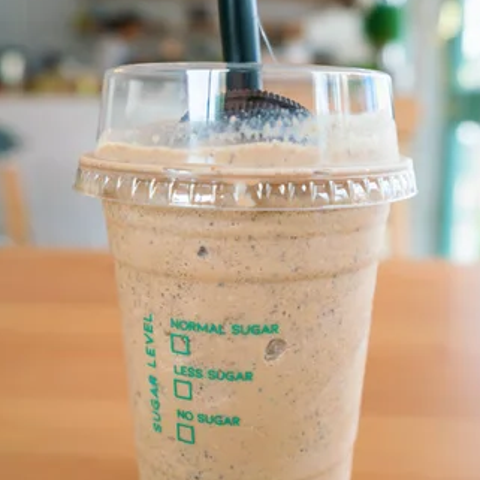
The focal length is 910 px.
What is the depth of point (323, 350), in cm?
28.0
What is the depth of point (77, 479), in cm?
33.5
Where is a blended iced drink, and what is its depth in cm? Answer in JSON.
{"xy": [244, 308], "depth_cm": 26.7}
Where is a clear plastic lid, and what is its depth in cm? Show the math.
Location: (247, 138)
Opposite edges: (97, 138), (397, 141)
Size in the image = √((397 − 97)² + (141 − 138)²) = 300 px
Actual size ≈ 9.0 cm
Depth = focal length × actual size ÷ size in the image = 910 × 9.0 ÷ 300 = 27.3 cm
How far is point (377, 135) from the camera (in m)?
0.29
